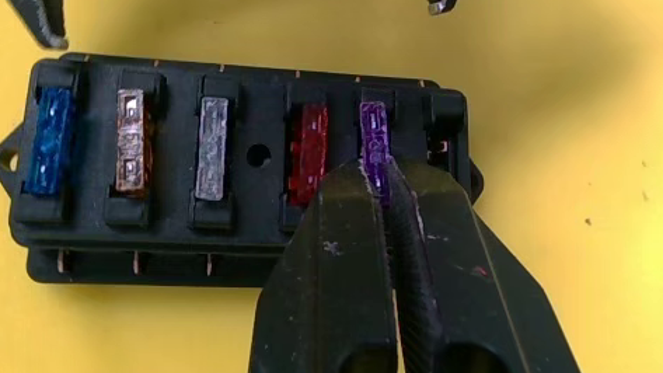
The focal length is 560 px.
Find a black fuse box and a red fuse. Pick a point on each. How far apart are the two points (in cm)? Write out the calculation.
Black fuse box: pixel (86, 232), depth ~ 10.1 cm
Red fuse: pixel (310, 129), depth ~ 10.9 cm
Gap in the image plane ~ 4.5 cm
Depth gap = 10.9 - 10.1 = 0.8 cm
Distance = sqrt(gap in the image plane**2 + depth gap**2) = sqrt(4.5**2 + 0.8**2) = 4.6 cm
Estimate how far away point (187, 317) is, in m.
0.122
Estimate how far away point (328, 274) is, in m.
0.065
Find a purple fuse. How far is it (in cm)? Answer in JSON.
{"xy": [373, 115], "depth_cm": 11.1}
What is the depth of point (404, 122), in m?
0.117
